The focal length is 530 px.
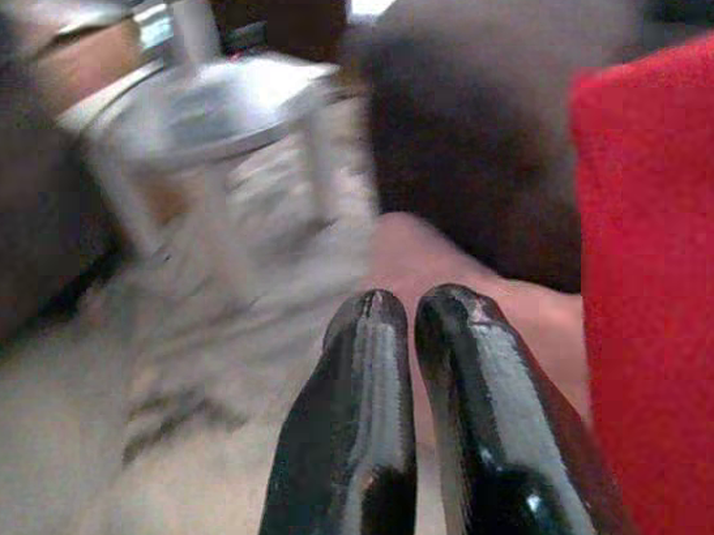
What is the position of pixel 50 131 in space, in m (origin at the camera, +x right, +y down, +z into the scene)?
(-0.504, -0.224, 0.881)

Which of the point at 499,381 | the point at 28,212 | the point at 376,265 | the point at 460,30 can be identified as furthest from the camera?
the point at 28,212

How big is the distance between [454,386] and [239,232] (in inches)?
34.50

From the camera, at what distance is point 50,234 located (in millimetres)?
922

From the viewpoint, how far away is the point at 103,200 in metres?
0.996

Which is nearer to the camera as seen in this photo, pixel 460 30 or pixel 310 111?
pixel 460 30

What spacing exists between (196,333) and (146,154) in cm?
35.7

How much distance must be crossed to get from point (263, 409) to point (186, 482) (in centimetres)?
15.8

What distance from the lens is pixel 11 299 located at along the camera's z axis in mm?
897

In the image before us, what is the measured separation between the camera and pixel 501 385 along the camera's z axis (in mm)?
64

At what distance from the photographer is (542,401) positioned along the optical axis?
2.43 inches

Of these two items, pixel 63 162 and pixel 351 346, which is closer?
pixel 351 346

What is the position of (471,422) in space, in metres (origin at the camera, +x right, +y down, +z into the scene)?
(0.014, 0.018, 0.062)

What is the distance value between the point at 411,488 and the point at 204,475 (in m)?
0.852

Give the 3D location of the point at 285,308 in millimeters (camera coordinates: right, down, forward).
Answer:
(-138, 80, 1017)

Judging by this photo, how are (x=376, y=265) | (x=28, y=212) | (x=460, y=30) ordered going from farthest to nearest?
(x=28, y=212) → (x=376, y=265) → (x=460, y=30)

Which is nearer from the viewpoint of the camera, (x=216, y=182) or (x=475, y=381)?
(x=475, y=381)

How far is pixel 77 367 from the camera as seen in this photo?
0.957 meters

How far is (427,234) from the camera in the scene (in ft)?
2.301

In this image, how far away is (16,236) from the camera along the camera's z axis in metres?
0.880

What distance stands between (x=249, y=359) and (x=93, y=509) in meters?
0.325

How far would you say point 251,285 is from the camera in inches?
39.40

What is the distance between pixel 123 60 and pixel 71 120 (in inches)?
7.27
